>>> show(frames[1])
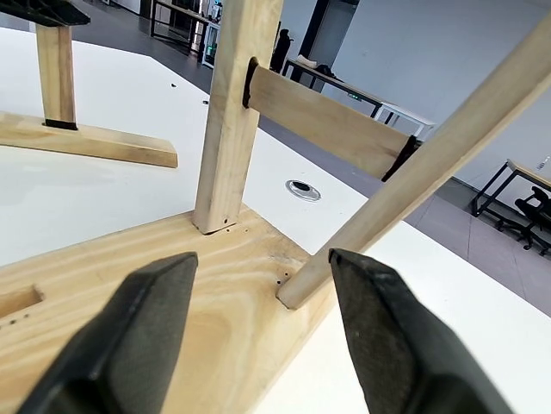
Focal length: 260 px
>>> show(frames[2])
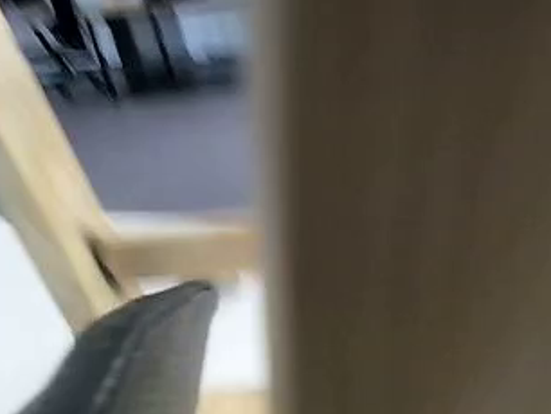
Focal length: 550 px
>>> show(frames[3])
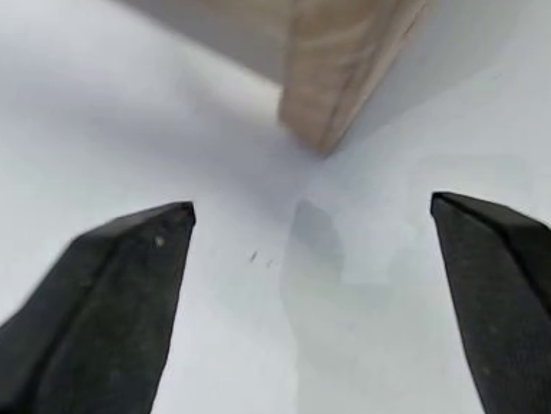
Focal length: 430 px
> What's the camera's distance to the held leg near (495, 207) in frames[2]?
Around 5.9 centimetres.
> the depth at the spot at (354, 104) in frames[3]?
Around 14.0 centimetres.
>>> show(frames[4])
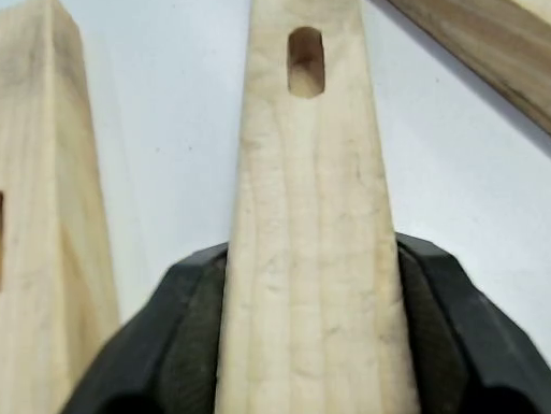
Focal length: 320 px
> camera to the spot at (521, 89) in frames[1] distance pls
Around 9.1 centimetres.
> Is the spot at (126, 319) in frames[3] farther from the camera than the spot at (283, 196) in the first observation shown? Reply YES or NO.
NO.
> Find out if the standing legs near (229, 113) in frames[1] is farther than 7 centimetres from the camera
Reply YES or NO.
YES.
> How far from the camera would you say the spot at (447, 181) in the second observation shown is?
Around 6.0 centimetres.
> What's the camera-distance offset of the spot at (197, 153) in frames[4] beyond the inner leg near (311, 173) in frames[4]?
Around 3.6 centimetres.
